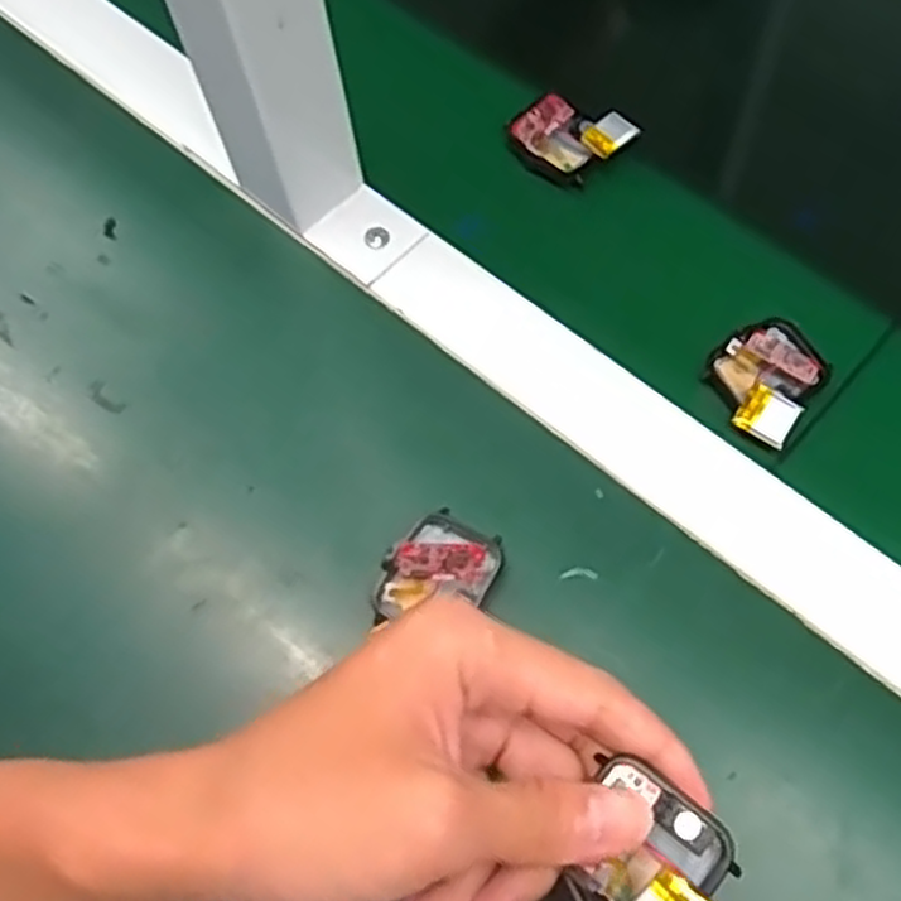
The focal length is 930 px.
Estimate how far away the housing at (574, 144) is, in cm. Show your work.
Edge pixels: (537, 172), (613, 109)
Actual span ≈ 4.5 cm
Span in the image = √((613 - 537)² + (172 - 109)²) = 99 px
Depth = focal length · actual span / span in the image = 930 · 4.5 / 99 = 42.3 cm
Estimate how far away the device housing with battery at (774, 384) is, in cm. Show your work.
Edge pixels: (796, 326), (731, 425)
Actual span ≈ 4.9 cm
Span in the image = √((796 - 731)² + (425 - 326)²) = 118 px
Depth = focal length · actual span / span in the image = 930 · 4.9 / 118 = 38.6 cm
